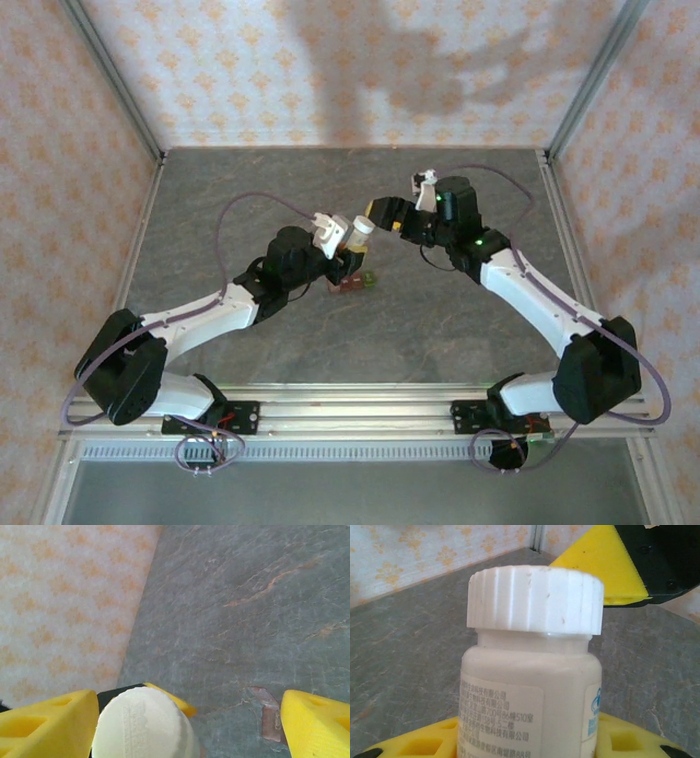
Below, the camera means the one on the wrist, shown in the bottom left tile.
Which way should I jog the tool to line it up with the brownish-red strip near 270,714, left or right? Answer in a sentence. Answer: For alignment with the brownish-red strip near 270,714, the direction of travel is right.
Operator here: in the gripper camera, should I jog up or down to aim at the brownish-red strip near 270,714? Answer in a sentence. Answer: From the wrist cam's viewpoint, getting the tool on the brownish-red strip near 270,714 means going down.
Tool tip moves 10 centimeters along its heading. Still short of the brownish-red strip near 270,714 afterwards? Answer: Yes
